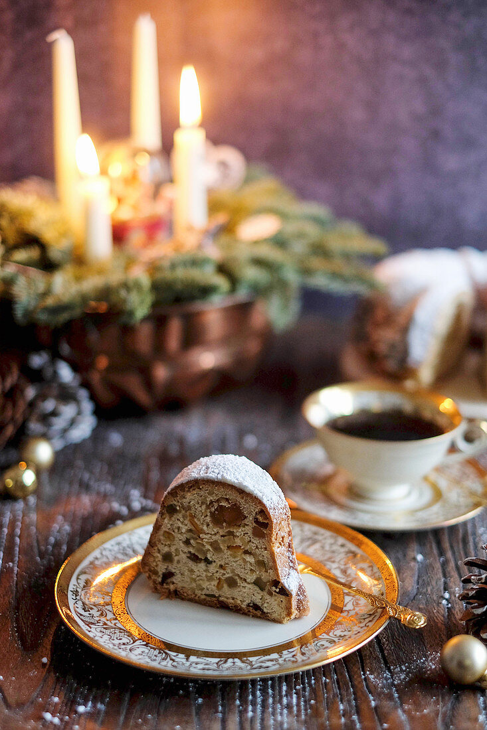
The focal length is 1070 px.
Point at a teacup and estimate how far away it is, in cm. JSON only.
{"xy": [389, 454], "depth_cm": 71.7}
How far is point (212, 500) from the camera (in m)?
0.624
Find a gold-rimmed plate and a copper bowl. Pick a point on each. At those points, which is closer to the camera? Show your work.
Gold-rimmed plate: pixel (219, 632), depth ~ 61.4 cm
Copper bowl: pixel (167, 351), depth ~ 84.5 cm
Comparison: 61.4 < 84.5
Closer to the camera: gold-rimmed plate
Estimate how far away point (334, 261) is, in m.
0.905
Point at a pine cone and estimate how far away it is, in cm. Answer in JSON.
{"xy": [58, 402], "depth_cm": 85.1}
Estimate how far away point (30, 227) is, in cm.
83.7
